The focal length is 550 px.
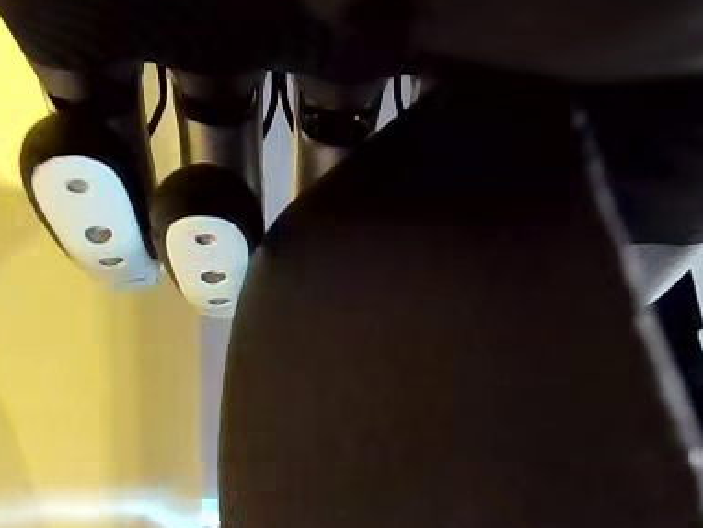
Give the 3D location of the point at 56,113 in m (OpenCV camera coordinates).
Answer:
(-0.050, -0.025, 0.099)

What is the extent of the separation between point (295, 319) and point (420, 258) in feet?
0.067

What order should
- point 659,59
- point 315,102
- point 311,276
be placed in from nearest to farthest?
1. point 659,59
2. point 311,276
3. point 315,102

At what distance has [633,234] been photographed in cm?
7.8

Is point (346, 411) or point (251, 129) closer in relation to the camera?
point (346, 411)

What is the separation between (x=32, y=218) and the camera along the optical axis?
0.622 feet

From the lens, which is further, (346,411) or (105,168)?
(105,168)

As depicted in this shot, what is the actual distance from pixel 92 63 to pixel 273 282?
41 millimetres

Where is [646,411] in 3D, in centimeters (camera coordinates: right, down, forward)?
(2.8, 1.4, 5.3)

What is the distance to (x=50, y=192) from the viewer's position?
4.06 inches

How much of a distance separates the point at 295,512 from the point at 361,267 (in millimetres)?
32

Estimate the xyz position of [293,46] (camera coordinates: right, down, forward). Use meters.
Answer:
(-0.008, -0.027, 0.075)

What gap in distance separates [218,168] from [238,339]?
0.044m

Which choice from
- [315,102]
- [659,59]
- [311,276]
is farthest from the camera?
[315,102]

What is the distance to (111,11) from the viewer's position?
0.240 feet

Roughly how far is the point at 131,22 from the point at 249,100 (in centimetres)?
3.3

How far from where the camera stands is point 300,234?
0.082m

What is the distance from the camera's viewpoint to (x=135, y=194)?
0.113 meters

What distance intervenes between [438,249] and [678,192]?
0.091 feet

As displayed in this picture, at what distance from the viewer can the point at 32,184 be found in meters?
0.101

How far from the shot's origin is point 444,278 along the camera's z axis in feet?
0.209

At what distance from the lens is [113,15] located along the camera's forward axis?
74 mm

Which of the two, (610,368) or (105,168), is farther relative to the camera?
(105,168)
